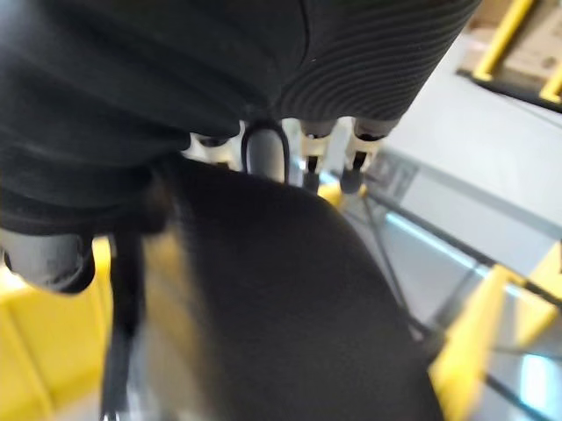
(1) Estimate depth: the surface at column 198, row 204. [metres] Round it. Leave out the unit.
Solution: 0.07
(2) Estimate depth: the surface at column 110, row 17. [metres] Round it. Leave out the unit.
Solution: 0.04
(3) Estimate depth: the surface at column 369, row 82. [metres] Round it. Leave out the unit.
Solution: 0.07
(4) Estimate depth: the surface at column 232, row 65. [metres] Round it. Leave out the unit.
Solution: 0.05
(5) Estimate depth: the surface at column 379, row 333. [metres] Round it. Leave out the unit.
Solution: 0.11
(6) Estimate depth: the surface at column 169, row 200. [metres] Round it. Leave out the unit.
Solution: 0.07
(7) Estimate the camera's range to the surface at column 360, row 111. [metres] Round it. Leave out the unit.
Solution: 0.09
